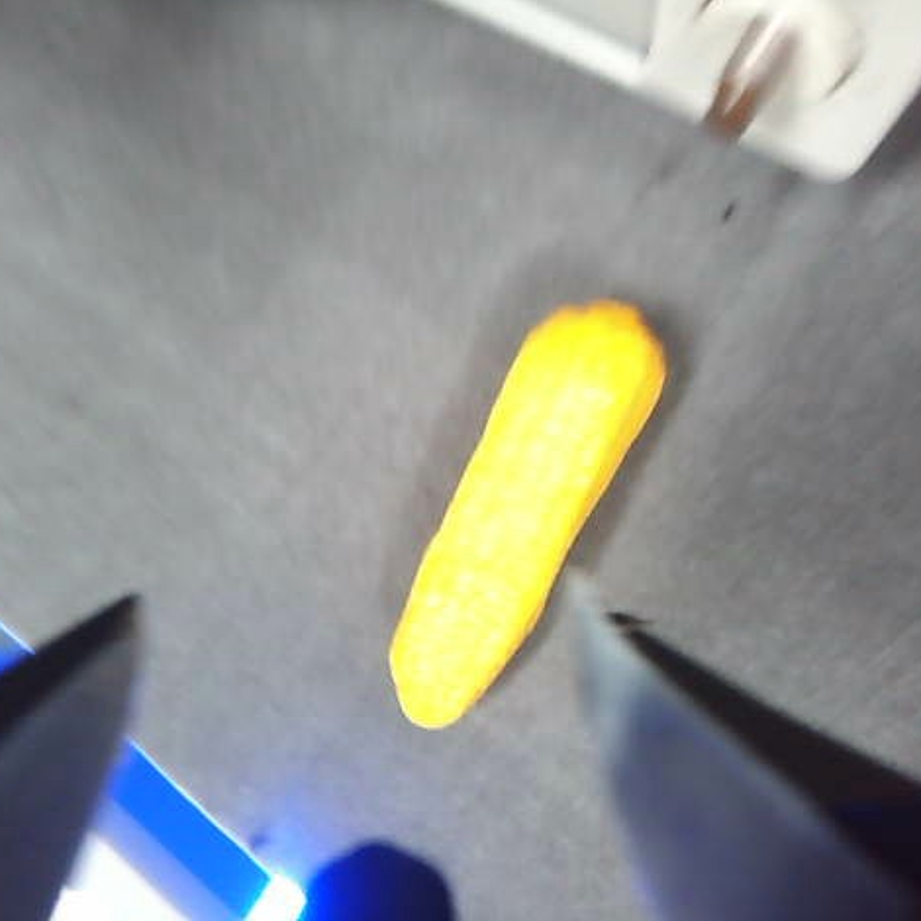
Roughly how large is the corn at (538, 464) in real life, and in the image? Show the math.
True span ~ 13.6 cm
Endpoints: (404, 712), (625, 307)
Apparent span = sqrt((625 - 404)**2 + (712 - 307)**2) = 461 px
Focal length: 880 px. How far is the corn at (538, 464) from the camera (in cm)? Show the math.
Depth = focal length * true span / apparent span = 880 * 13.6 / 461 = 26.0 cm
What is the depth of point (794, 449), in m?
0.266
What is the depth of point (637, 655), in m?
0.110
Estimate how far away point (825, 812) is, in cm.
7.7
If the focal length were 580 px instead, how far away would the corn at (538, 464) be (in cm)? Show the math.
Depth = focal length * true span / apparent span = 580 * 13.6 / 461 = 17.1 cm
